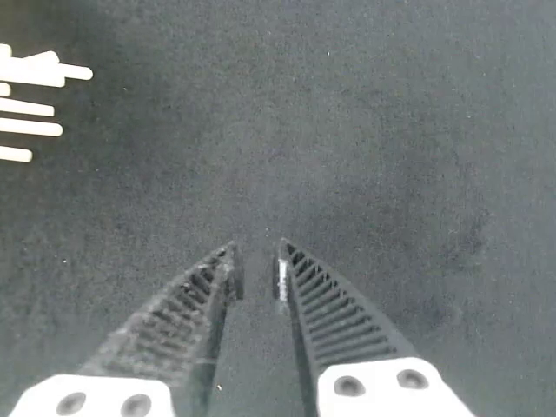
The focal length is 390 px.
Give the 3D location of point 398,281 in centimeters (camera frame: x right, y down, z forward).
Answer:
(7.1, 4.4, 22.3)

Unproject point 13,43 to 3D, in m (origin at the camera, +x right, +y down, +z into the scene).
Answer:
(-0.122, -0.075, 0.186)

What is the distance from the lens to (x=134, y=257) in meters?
0.188

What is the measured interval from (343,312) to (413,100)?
7.10 inches

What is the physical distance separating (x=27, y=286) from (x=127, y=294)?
0.042m

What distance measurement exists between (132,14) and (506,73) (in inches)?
9.18

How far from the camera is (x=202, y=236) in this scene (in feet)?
0.649

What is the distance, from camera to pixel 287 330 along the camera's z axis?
0.203m

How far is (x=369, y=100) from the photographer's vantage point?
232mm

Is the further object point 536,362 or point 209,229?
point 536,362

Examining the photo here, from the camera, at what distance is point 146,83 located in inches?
7.86

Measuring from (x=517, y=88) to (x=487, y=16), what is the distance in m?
0.052

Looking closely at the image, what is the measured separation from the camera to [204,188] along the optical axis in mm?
201

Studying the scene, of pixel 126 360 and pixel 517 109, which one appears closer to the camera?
pixel 126 360

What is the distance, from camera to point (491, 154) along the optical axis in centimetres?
24.9

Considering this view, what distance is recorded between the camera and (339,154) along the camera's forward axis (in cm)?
22.3

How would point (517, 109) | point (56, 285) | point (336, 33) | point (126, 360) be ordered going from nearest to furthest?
1. point (126, 360)
2. point (56, 285)
3. point (336, 33)
4. point (517, 109)

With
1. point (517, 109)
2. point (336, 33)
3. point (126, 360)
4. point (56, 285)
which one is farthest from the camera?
point (517, 109)

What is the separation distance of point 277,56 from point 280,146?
5.1cm

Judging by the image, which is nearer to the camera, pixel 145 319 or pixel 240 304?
pixel 145 319

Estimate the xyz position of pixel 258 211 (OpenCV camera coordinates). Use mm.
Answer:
(-8, 4, 207)

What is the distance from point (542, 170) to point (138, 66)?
10.04 inches

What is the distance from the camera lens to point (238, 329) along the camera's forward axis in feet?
0.646
